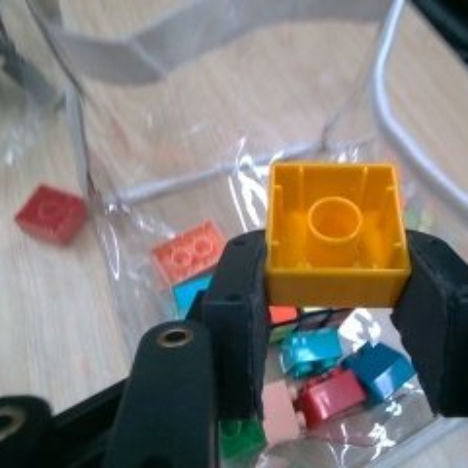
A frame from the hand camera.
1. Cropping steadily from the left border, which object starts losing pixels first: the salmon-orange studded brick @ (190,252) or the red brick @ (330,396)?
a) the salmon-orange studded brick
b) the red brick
a) the salmon-orange studded brick
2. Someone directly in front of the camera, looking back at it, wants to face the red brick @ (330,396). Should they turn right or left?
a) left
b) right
a) left
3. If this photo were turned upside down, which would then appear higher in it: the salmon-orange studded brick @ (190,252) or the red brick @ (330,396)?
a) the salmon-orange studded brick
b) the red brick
b) the red brick
